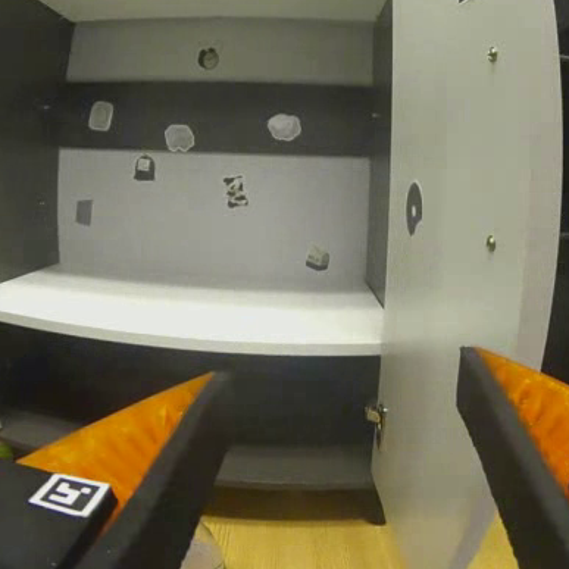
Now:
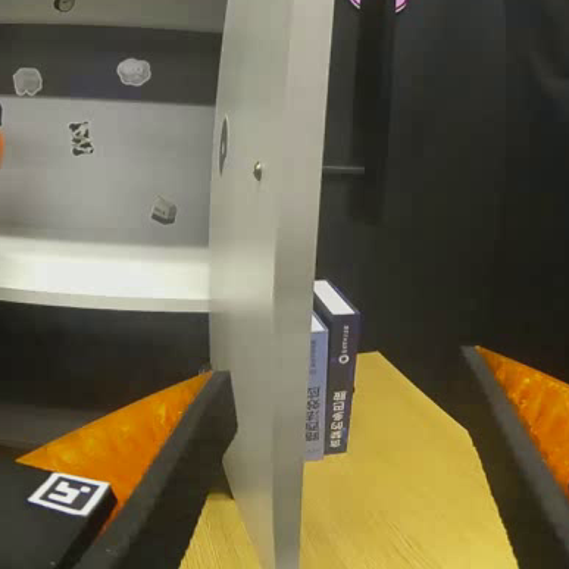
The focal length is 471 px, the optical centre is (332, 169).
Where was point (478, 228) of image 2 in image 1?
out of view
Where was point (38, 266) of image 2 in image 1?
[201, 314]
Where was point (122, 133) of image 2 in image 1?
[275, 185]
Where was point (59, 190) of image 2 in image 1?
[215, 241]
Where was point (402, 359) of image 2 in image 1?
hidden
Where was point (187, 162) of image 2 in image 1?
[339, 212]
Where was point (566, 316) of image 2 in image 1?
out of view
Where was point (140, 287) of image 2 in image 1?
[315, 335]
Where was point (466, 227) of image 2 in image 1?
out of view
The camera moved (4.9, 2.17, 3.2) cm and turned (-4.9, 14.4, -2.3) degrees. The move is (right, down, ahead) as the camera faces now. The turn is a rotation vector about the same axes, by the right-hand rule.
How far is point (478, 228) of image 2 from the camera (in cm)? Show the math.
In image 1: out of view, so can't triangulate
Estimated depth ≈ 110.5 cm
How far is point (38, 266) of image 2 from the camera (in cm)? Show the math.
In image 1: (201, 314)
Lens distortion: too large to triangulate
Estimated depth ≈ 43.2 cm
